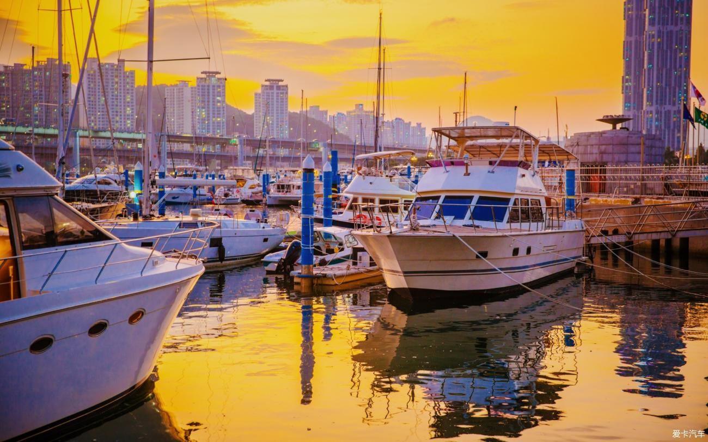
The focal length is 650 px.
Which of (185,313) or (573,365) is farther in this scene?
(185,313)

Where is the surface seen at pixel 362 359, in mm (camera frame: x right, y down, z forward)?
(173, 2662, 12461)

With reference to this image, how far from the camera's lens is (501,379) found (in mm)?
11305

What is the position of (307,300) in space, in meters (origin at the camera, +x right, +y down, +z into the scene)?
(-1.29, 2.23, 18.14)

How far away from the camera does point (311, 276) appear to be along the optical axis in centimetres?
1938

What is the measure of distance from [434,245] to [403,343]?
143 inches

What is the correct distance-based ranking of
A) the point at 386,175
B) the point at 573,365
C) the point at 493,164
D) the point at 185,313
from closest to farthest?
the point at 573,365, the point at 185,313, the point at 493,164, the point at 386,175

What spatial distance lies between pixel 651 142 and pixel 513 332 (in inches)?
1514

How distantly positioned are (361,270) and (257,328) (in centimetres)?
652

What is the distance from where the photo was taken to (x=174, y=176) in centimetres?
7469

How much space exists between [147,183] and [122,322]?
14.2 m

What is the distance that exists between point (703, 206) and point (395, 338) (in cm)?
2112

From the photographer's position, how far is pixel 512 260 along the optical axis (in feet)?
60.5

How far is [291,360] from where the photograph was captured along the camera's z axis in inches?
481

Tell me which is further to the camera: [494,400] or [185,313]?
[185,313]

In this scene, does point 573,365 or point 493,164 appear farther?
point 493,164

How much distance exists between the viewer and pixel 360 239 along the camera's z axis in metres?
17.9

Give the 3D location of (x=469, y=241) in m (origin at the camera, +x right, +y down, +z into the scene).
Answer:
(2.99, 0.54, 16.83)

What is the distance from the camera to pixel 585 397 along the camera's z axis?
1026cm

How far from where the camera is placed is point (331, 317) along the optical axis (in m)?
16.1

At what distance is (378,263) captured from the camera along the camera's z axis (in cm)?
1805

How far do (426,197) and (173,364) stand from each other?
34.7 ft

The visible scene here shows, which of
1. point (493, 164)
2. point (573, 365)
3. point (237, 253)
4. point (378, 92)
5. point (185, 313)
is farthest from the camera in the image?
point (378, 92)
